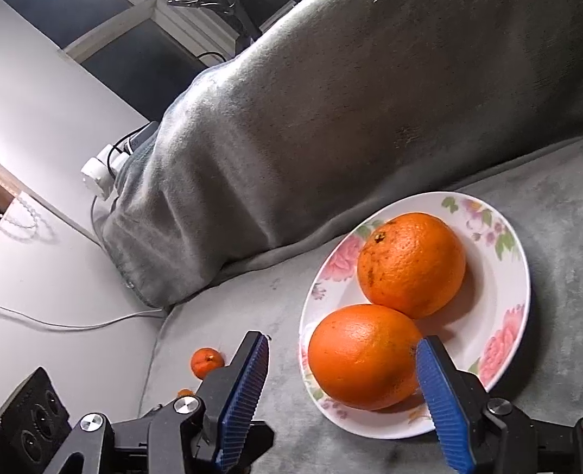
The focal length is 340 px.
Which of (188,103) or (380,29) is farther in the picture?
(188,103)

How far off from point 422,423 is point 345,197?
0.227 metres

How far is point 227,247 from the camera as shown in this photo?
445 mm

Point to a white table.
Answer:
(38, 266)

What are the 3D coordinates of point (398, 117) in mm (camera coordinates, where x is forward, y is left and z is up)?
(243, -82, 96)

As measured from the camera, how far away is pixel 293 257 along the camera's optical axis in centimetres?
40.3

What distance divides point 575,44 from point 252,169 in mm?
293

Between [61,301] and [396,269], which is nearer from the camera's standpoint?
[396,269]

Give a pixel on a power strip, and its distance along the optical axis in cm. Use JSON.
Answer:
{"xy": [103, 174], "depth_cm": 42.3}

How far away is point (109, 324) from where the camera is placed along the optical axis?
1.791 ft

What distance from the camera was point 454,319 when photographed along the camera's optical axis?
197 millimetres

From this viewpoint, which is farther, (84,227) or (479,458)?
(84,227)

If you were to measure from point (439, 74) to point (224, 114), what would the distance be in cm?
17.6

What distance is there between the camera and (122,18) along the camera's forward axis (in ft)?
2.396

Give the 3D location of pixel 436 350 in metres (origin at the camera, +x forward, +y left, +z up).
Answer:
(0.099, -0.048, -0.038)

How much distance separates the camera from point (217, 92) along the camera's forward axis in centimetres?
26.7

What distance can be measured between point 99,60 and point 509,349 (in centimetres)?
101.9

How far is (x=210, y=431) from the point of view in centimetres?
7.0

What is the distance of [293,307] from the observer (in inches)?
13.46
